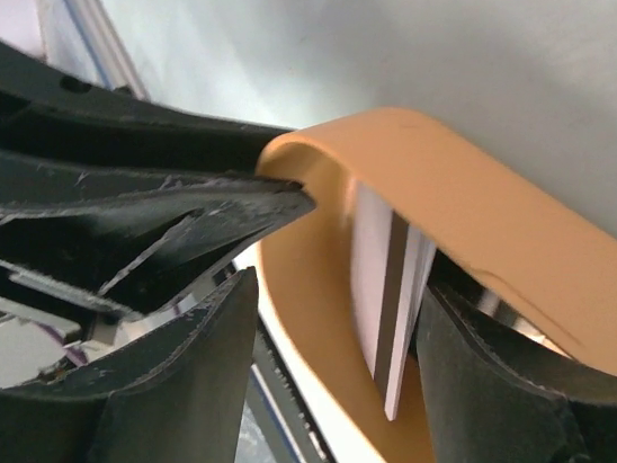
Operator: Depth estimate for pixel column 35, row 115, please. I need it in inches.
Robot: 6.1 in.
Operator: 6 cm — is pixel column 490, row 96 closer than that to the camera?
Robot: No.
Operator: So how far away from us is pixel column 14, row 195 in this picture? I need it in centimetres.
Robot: 13.6 cm.
